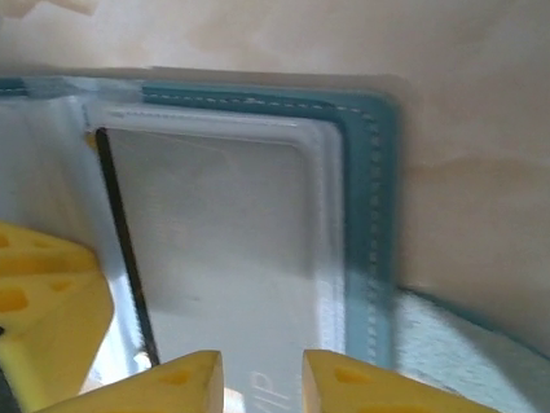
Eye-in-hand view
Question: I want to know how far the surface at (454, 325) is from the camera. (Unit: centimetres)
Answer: 10.3

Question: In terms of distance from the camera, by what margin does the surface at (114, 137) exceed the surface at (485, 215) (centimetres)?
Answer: 3.4

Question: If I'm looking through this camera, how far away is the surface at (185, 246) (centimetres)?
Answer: 12.9

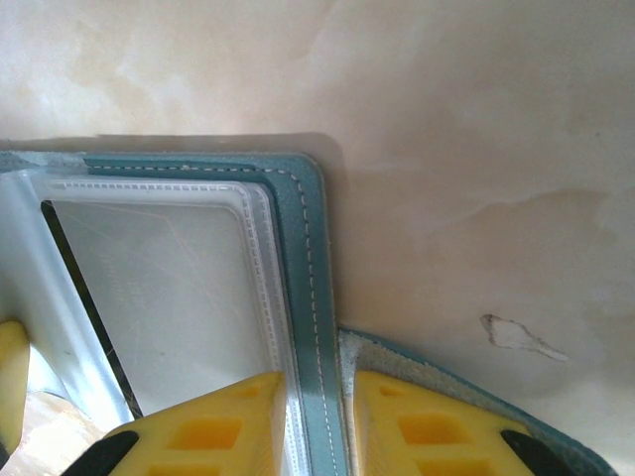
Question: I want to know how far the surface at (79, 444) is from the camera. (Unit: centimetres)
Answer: 18.7

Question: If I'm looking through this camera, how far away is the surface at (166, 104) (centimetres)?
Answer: 8.0

